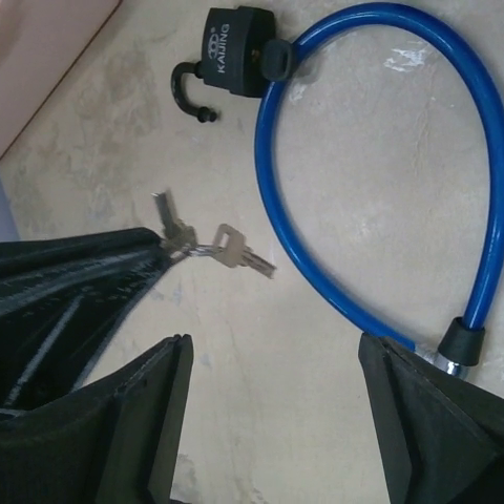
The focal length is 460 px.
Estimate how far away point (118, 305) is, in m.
0.185
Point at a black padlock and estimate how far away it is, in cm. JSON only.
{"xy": [249, 60], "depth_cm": 30.5}
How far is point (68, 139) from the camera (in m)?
0.517
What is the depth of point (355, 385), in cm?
34.8
